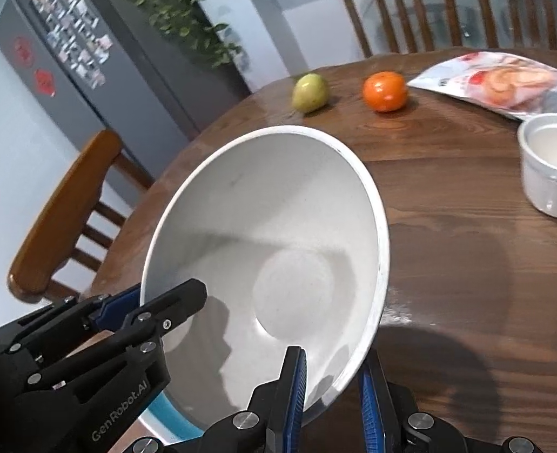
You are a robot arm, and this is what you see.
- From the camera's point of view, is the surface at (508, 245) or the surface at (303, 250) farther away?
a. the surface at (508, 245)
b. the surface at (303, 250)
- a
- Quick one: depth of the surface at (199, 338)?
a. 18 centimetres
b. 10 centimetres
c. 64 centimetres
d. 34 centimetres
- a
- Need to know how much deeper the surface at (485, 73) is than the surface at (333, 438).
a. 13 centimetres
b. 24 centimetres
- a
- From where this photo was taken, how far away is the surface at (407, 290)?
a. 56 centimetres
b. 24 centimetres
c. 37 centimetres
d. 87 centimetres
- b
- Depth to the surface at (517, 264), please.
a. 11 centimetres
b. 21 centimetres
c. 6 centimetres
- b
